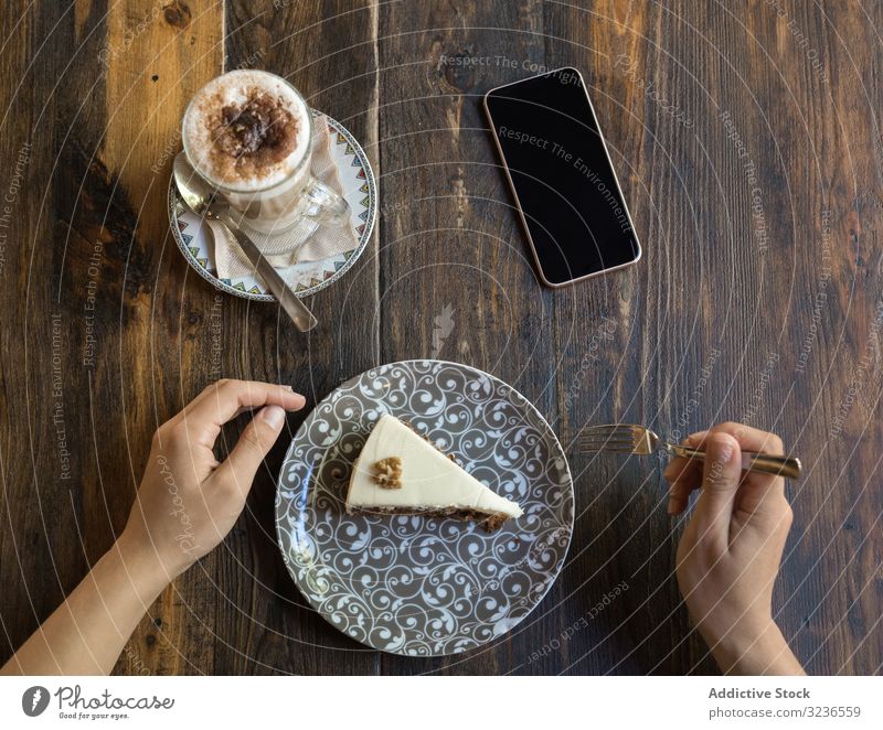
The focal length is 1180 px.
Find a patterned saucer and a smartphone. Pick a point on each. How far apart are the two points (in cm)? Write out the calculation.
Patterned saucer: pixel (415, 551), depth ~ 77.8 cm
Smartphone: pixel (562, 178), depth ~ 80.8 cm
Offset across the image ~ 27.0 cm
Depth offset = 80.8 - 77.8 = 3.0 cm
Distance = sqrt(offset across the image**2 + depth offset**2) = sqrt(27.0**2 + 3.0**2) = 27.2 cm
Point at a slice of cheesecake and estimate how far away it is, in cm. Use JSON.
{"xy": [419, 480], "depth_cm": 76.8}
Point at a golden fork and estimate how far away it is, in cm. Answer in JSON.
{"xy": [655, 443], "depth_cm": 79.8}
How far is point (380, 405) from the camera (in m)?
0.78
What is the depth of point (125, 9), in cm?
81.3
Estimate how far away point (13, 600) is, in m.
0.77
